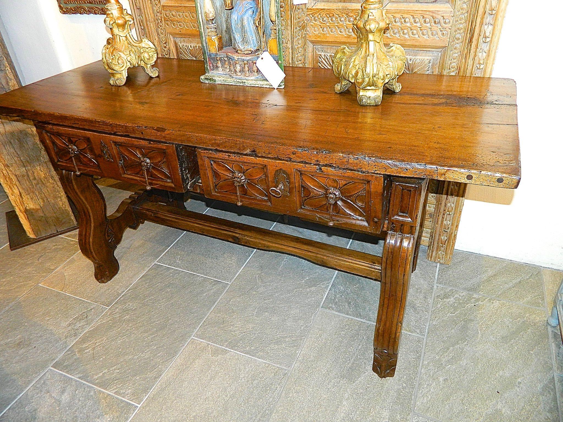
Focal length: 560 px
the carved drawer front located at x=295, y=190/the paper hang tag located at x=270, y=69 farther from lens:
the paper hang tag
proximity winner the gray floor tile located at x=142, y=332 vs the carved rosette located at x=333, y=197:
the carved rosette
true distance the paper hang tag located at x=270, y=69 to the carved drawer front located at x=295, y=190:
0.53 m
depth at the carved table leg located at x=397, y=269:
1.73 m
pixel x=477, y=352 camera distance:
2.06 m
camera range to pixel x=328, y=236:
2.72 m
